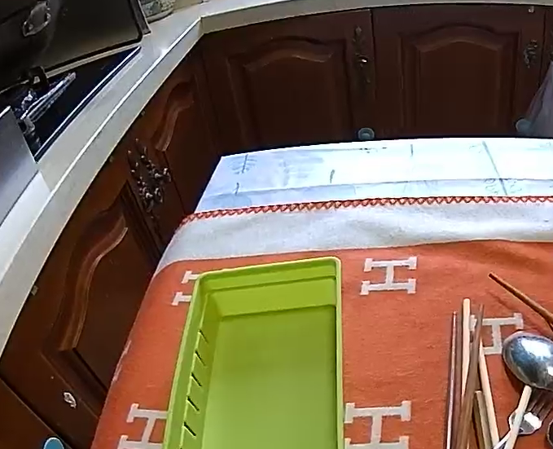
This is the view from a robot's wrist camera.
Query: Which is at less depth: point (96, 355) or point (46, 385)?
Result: point (46, 385)
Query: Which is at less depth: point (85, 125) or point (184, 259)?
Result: point (184, 259)
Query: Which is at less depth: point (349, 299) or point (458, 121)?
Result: point (349, 299)
